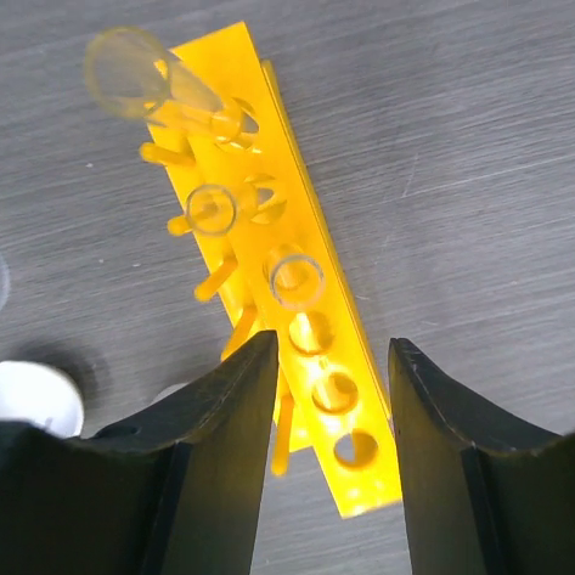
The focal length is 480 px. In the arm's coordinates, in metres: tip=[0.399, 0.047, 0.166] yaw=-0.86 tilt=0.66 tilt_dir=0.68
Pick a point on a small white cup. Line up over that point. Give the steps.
Small white cup: pixel (37, 394)
Where the gripper would land: (329, 301)
Gap right in the picture ≈ -0.184 m
Gap up in the picture ≈ -0.079 m
Picture right, in the arm's axes = (cos(yaw), sin(yaw)) = (cos(-0.86), sin(-0.86)) = (0.652, -0.758)
Picture up, in the arm's axes = (-sin(yaw), cos(yaw)) = (0.758, 0.652)
Move = gap right × picture right + gap up × picture up = -0.184 × (0.652, -0.758) + (-0.079) × (0.758, 0.652) = (-0.180, 0.088) m
Goal = tip + move = (0.399, 0.047) + (-0.180, 0.088) = (0.219, 0.135) m
Length of the move = √((-0.180)² + 0.088²) = 0.200 m
Lined up before the move (within 0.02 m)? 0.200 ≥ 0.02, so no
